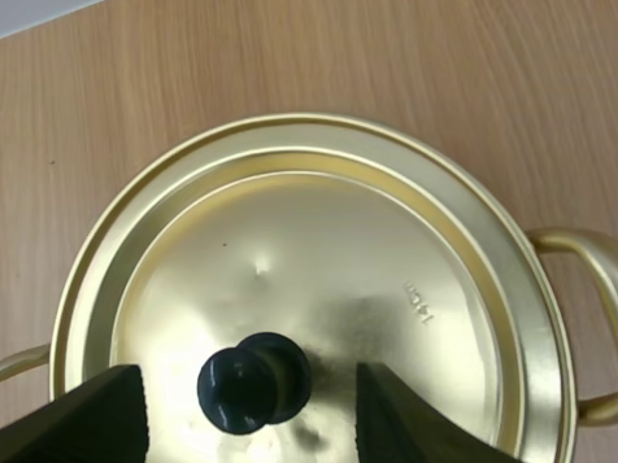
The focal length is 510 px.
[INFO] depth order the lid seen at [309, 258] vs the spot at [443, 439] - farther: The lid seen at [309, 258]
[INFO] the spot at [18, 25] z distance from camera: 30.0 cm
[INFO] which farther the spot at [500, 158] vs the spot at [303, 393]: The spot at [500, 158]
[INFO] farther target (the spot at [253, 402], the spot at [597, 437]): The spot at [597, 437]
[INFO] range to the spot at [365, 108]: 24.0 cm
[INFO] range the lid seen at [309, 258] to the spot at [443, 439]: 9.2 cm
